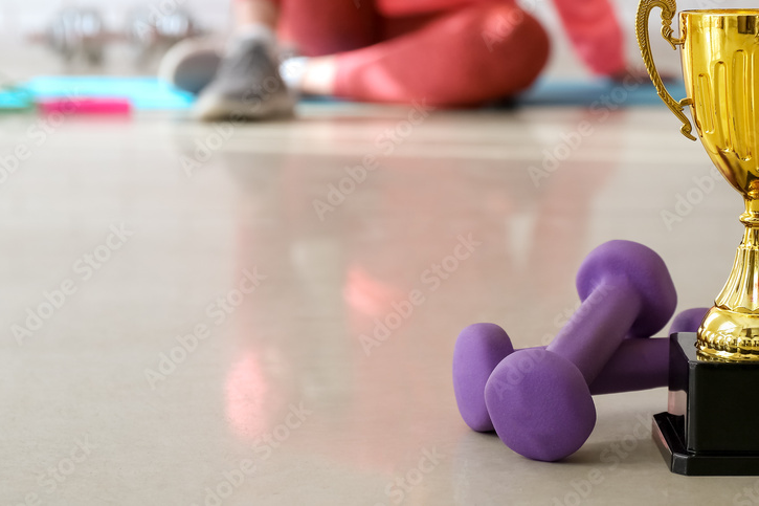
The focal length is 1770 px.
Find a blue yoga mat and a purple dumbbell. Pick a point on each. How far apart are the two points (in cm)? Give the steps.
Blue yoga mat: at (543, 91), depth ≈ 271.4 cm
Purple dumbbell: at (609, 380), depth ≈ 113.4 cm
Offset in the image plane ≈ 24.4 cm
Depth offset = 271.4 - 113.4 = 158.0 cm
Total distance = sqrt(offset in the image plane^2 + depth offset^2) = sqrt(24.4^2 + 158.0^2) = 159.9 cm
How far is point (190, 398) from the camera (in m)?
1.162
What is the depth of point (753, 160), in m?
1.075
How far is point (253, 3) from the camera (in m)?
2.414
